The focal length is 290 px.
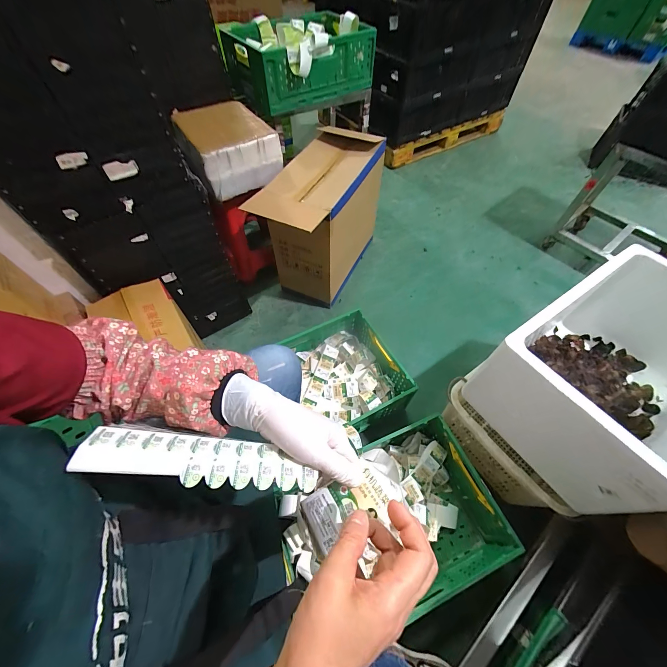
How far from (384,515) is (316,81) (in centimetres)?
160.8

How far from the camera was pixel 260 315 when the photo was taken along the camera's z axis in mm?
1417

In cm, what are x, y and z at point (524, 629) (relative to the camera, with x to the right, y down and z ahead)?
(45.5, 70.5, 68.9)

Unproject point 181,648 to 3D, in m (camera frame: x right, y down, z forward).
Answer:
(-0.169, 0.352, 0.323)

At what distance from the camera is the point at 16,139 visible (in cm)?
61.4

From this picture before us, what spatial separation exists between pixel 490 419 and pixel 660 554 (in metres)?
0.40

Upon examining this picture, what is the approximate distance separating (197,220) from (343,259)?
2.022 feet

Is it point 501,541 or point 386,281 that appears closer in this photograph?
point 501,541

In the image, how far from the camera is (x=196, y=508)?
1.297 feet

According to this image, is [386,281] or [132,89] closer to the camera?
[132,89]

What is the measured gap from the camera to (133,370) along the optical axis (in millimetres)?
317

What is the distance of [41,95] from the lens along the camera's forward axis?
2.047 feet

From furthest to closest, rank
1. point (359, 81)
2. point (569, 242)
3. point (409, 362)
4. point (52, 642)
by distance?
point (569, 242)
point (359, 81)
point (409, 362)
point (52, 642)

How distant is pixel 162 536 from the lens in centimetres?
33.9

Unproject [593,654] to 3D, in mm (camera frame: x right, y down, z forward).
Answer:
(571, 705, 636)

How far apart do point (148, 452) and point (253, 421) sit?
0.303ft

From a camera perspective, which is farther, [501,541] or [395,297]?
[395,297]

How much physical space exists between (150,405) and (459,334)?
1.27m

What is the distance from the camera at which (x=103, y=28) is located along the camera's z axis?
0.54 m

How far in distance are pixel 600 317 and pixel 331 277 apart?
0.95 m

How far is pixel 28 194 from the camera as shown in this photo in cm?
68.5

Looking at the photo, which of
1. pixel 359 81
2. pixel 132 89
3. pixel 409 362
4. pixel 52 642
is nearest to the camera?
pixel 52 642

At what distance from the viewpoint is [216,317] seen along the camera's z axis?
127.6 cm
